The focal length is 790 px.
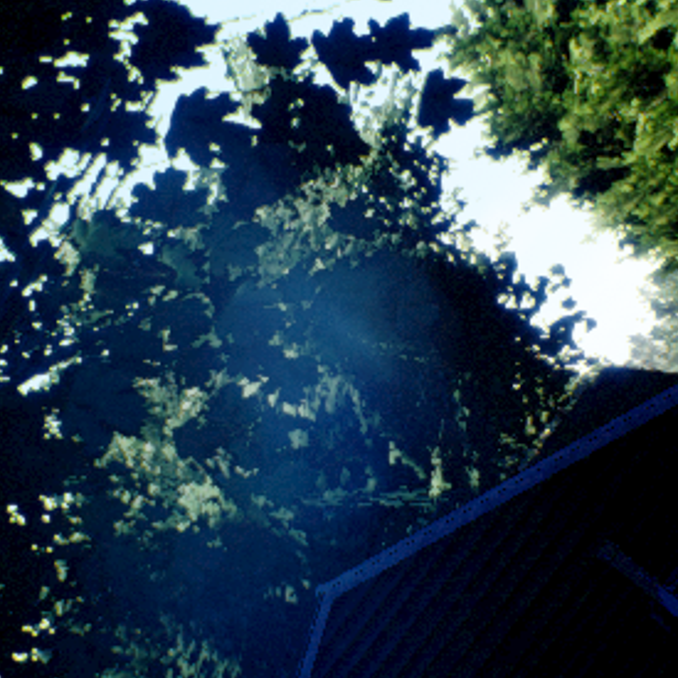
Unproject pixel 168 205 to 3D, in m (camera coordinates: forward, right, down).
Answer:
(4.45, -0.96, -0.75)

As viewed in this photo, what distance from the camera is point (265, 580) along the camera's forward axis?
22.9 m

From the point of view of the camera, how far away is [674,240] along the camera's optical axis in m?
25.5

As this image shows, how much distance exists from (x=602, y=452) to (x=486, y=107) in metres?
21.4

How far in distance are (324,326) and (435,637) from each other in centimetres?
587

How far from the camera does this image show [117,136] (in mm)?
4368

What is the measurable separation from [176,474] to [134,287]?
21747 millimetres

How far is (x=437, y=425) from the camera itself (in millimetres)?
27211

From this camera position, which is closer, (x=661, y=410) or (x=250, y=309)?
(x=250, y=309)

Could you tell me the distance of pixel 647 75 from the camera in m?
21.8

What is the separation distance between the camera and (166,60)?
14.8 feet

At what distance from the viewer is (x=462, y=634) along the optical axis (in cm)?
954

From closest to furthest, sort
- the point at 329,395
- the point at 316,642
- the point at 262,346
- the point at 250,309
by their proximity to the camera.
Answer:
the point at 250,309
the point at 262,346
the point at 316,642
the point at 329,395

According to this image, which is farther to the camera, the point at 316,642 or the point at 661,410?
the point at 316,642

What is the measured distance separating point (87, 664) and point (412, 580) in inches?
231

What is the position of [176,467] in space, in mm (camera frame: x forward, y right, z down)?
(26323, -5400, 4244)

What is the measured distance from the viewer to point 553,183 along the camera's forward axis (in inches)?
1069

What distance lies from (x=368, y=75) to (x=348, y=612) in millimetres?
7204

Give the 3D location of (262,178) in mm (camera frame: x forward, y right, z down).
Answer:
(4679, -452, -952)

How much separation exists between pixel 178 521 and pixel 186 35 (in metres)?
19.2

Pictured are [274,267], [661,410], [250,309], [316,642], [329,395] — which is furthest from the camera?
[329,395]

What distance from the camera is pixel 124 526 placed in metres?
23.2

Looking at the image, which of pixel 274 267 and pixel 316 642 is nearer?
pixel 316 642
